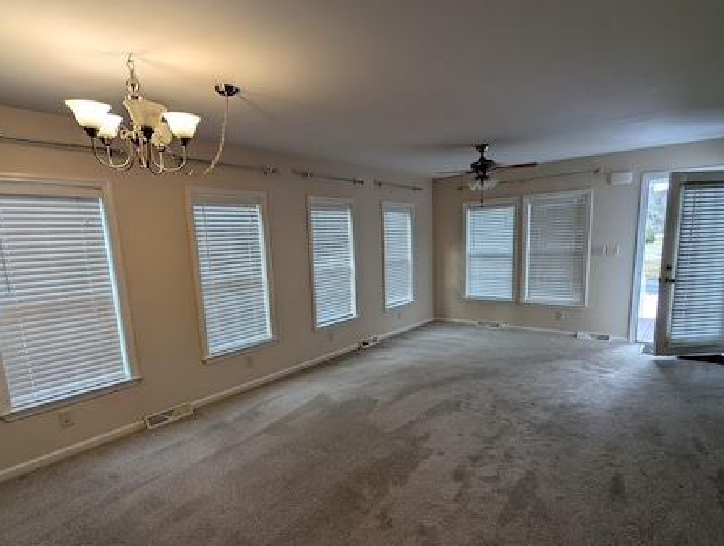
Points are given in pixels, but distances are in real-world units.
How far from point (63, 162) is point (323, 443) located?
2.74 metres

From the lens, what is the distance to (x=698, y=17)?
6.33 feet

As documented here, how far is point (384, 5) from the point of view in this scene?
1.73 m

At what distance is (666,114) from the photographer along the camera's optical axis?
354cm

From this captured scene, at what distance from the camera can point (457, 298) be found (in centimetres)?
693

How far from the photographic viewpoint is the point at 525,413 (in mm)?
3326

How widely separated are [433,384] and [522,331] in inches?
107

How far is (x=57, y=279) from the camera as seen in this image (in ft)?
9.14

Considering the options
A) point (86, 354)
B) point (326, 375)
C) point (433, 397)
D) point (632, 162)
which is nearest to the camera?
point (86, 354)

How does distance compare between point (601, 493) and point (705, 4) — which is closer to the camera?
point (705, 4)

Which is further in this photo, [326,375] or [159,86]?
[326,375]

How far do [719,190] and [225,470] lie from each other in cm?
563

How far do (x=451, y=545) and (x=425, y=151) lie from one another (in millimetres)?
3844

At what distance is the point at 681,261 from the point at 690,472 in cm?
295

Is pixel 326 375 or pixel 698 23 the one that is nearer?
pixel 698 23

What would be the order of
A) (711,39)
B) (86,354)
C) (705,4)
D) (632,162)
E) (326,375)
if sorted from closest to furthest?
(705,4), (711,39), (86,354), (326,375), (632,162)

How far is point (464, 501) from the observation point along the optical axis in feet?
7.28

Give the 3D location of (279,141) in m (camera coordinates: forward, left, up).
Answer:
(3.90, 0.79, 1.21)

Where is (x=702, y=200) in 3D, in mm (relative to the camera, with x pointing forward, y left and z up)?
(4534, -3699, 753)

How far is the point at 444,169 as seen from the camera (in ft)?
19.6

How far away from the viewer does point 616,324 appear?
5.48 meters

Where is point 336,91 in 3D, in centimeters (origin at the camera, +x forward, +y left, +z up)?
(266, 17, 113)

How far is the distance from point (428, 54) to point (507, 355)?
3824 millimetres
